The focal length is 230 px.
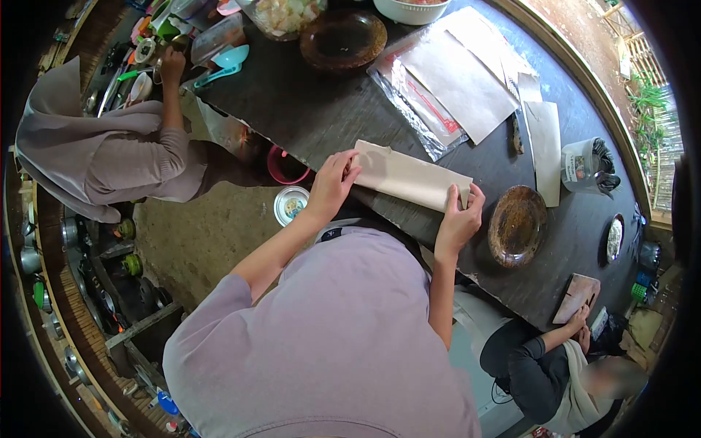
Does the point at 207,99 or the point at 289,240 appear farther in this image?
the point at 207,99

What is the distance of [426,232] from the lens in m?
0.471

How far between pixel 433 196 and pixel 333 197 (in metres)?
0.209

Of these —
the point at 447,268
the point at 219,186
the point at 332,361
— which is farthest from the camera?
the point at 219,186

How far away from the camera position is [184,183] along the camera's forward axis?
0.596 m

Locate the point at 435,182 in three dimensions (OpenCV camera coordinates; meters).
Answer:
(0.186, -0.061, 0.449)

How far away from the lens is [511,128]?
1.337 feet

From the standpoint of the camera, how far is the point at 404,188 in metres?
0.461

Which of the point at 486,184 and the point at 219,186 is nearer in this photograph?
the point at 486,184

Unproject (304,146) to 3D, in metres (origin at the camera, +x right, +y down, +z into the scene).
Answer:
(-0.098, -0.146, 0.483)

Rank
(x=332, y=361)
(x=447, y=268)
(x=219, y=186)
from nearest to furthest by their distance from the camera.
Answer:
(x=332, y=361)
(x=447, y=268)
(x=219, y=186)

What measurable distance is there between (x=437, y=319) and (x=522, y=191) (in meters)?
0.345

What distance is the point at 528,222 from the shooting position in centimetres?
42.0

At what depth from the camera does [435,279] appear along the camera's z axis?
1.366 ft

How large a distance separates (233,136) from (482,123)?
1.214 metres

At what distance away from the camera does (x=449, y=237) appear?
1.296 feet

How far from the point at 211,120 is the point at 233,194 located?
0.724 meters

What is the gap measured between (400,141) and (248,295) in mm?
422

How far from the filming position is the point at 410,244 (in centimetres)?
50.7

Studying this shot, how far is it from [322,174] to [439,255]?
0.276 meters

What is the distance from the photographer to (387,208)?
0.474 m

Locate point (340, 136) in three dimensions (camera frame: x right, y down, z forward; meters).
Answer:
(-0.016, -0.162, 0.471)

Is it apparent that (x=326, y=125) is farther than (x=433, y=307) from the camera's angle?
Yes
